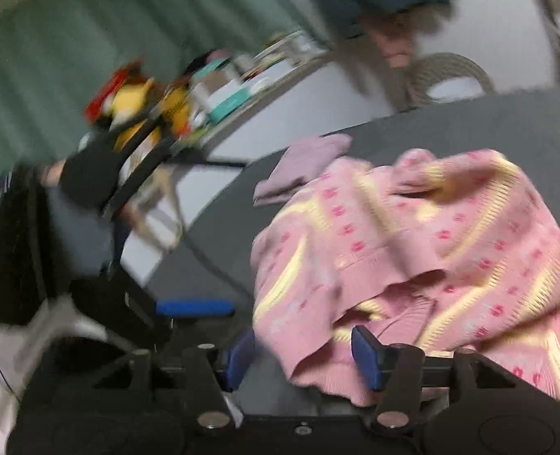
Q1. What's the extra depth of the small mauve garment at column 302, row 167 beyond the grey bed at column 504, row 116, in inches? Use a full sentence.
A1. From the camera, the small mauve garment at column 302, row 167 is more distant than the grey bed at column 504, row 116 by 6.4 inches.

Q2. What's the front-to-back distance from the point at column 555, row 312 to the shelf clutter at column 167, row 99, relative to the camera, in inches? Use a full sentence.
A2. In this image, the shelf clutter at column 167, row 99 is behind the point at column 555, row 312 by roughly 37.0 inches.

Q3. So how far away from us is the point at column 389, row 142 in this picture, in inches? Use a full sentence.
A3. Looking through the camera, the point at column 389, row 142 is about 18.3 inches away.

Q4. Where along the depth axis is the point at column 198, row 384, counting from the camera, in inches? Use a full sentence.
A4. The scene depth at the point at column 198, row 384 is 2.7 inches.

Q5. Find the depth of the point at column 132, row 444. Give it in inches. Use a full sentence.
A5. From where the picture was taken, the point at column 132, row 444 is about 1.7 inches away.

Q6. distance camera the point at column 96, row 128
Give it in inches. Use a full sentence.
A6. The z-distance from the camera to the point at column 96, row 128 is 43.8 inches.

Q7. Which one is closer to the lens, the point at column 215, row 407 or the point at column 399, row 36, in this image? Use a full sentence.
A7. Looking at the point at column 215, row 407 and the point at column 399, row 36, the camera sits closer to the point at column 215, row 407.

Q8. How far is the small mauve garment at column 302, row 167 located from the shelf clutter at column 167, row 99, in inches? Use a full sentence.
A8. The vector from the small mauve garment at column 302, row 167 to the shelf clutter at column 167, row 99 has a length of 33.3 inches.

